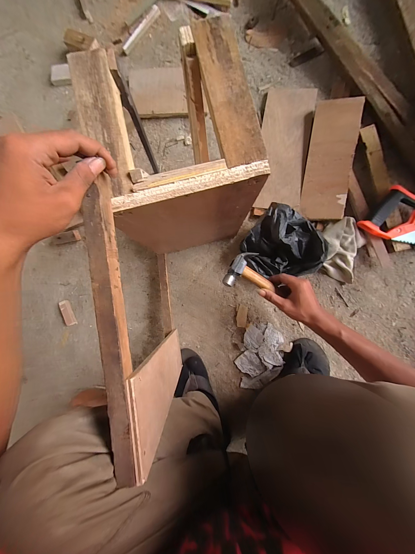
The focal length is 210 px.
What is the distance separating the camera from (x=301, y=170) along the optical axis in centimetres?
55.0

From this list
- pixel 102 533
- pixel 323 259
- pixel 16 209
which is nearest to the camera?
pixel 16 209

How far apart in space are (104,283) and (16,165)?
0.119 meters

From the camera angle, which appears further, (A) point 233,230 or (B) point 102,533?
(A) point 233,230

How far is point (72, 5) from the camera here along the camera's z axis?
675mm

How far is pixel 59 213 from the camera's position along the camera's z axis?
0.188m

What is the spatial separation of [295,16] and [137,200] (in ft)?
2.604

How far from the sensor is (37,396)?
2.140 ft

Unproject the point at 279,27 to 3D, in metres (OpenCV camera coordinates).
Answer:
(0.209, -0.722, 0.596)

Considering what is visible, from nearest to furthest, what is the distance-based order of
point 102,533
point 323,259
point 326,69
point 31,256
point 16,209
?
point 16,209, point 102,533, point 323,259, point 326,69, point 31,256

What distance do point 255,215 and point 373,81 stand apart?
432mm

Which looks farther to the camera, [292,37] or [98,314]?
[292,37]

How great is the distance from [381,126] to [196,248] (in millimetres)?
553

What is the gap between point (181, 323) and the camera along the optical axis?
59.1 centimetres

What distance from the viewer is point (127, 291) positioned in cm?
61.6

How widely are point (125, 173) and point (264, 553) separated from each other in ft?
1.316

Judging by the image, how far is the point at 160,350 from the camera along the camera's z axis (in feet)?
1.149

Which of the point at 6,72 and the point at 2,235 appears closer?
the point at 2,235

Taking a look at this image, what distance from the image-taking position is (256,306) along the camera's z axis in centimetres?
56.1

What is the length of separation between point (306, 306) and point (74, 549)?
427 millimetres

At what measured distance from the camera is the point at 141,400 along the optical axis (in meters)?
0.237

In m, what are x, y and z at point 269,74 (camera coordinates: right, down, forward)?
(0.177, -0.581, 0.593)

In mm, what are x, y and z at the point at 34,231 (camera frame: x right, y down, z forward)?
(-155, -41, 185)
